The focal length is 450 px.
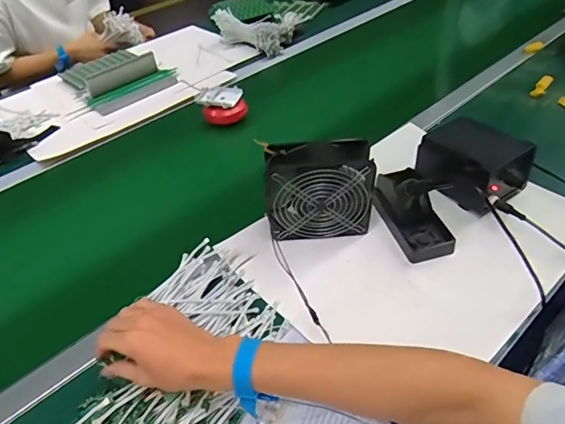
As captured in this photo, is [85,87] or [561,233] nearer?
[561,233]

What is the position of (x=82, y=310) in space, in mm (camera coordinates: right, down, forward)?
(-494, 243, 1134)

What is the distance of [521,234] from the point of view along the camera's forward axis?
2.127ft

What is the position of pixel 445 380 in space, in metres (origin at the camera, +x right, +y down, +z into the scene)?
(0.140, 0.145, 0.389)

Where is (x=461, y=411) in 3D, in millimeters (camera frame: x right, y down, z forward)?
(151, 169, 382)

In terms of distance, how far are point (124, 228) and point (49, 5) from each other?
68.0 cm

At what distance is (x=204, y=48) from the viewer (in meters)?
1.198

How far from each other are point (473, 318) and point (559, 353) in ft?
0.698

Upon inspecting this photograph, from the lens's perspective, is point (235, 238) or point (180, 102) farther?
point (180, 102)

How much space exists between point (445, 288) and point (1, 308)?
95.4 cm

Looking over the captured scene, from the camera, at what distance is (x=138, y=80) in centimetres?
107.3

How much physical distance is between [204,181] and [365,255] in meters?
0.594

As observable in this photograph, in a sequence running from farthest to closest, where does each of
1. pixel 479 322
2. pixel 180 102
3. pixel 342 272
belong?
pixel 180 102
pixel 342 272
pixel 479 322

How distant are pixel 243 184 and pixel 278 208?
50.6cm

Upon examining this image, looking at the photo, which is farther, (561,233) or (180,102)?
(180,102)

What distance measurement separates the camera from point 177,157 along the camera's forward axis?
1113 mm

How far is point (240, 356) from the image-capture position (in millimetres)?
455

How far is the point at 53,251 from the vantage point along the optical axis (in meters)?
1.090

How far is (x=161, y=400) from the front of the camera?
1.673 feet

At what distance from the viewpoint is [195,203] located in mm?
1164

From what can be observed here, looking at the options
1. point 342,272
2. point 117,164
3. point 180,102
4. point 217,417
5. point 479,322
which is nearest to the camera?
point 217,417

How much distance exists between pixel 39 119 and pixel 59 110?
0.047 metres

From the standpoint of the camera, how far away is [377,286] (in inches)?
25.81
